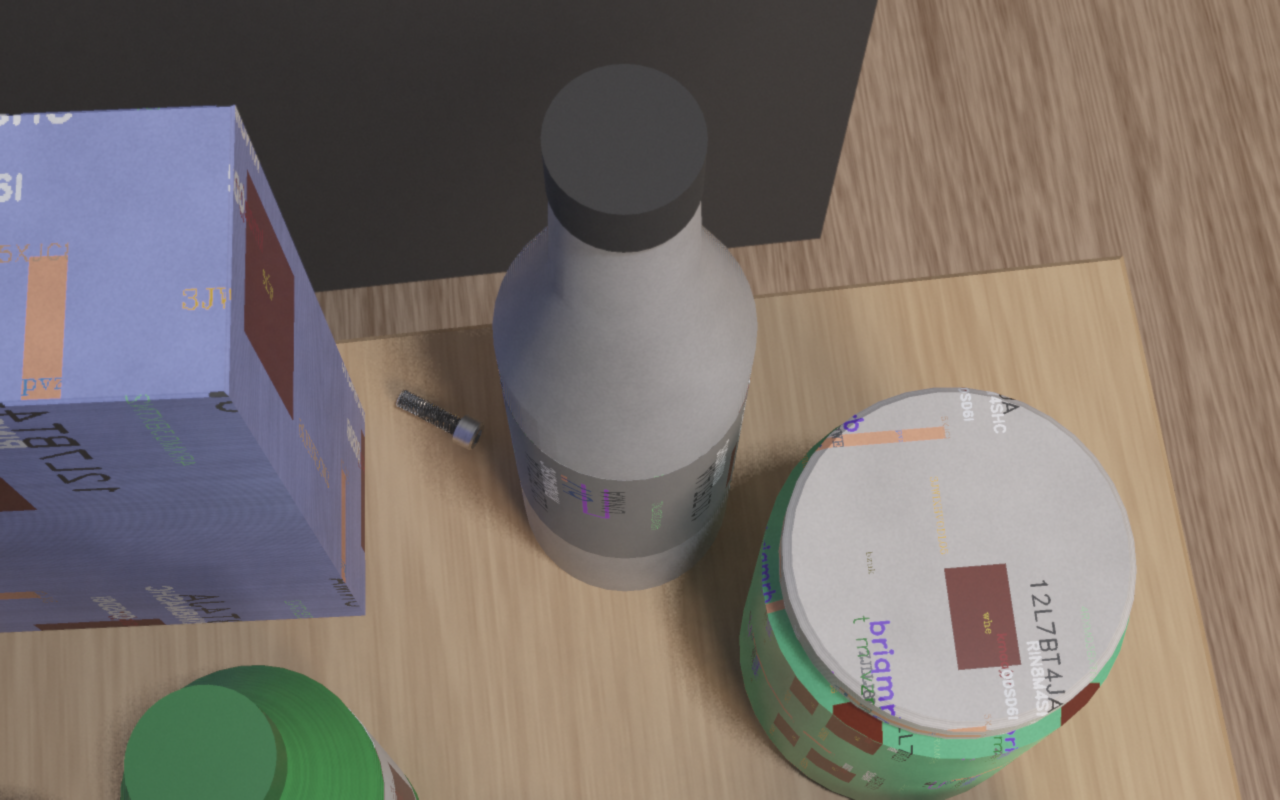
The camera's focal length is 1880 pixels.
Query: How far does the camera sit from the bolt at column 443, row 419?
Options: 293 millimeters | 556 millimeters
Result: 556 millimeters
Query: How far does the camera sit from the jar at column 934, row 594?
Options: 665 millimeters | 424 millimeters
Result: 424 millimeters
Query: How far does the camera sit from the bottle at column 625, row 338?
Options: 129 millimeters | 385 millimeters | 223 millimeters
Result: 385 millimeters
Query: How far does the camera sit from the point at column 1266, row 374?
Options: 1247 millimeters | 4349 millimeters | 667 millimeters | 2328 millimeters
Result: 1247 millimeters
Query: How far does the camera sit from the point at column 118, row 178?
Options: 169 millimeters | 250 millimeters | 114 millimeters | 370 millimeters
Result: 370 millimeters
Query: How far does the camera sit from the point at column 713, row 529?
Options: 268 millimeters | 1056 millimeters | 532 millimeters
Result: 532 millimeters
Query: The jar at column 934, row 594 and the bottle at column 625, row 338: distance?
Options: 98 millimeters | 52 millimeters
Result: 98 millimeters
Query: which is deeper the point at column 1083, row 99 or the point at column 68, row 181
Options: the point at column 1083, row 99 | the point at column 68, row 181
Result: the point at column 1083, row 99
